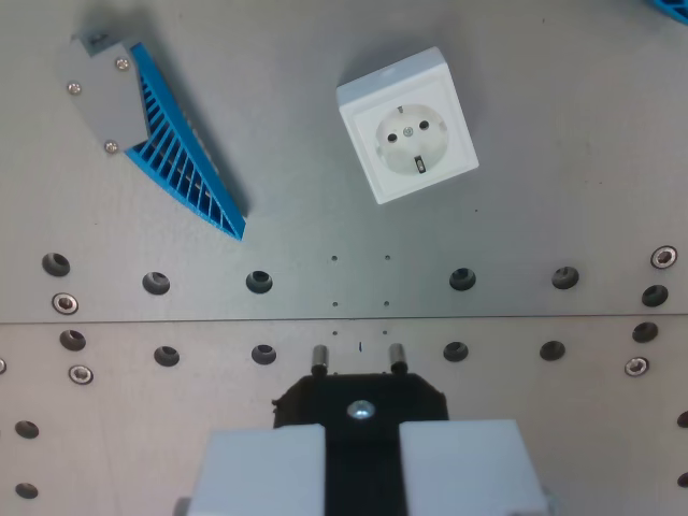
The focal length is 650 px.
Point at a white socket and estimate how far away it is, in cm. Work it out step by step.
Location: (402, 115)
Endpoints: (385, 68), (432, 184)
Span in pixels = √((432 - 385)² + (184 - 68)²) = 125 px
Physical span ≈ 7.1 cm
Distance from the camera = focal length × physical span / span in pixels = 650 × 7.1 / 125 = 36.9 cm
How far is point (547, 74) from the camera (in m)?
0.387
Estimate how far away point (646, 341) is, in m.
0.475
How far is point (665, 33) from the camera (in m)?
0.378
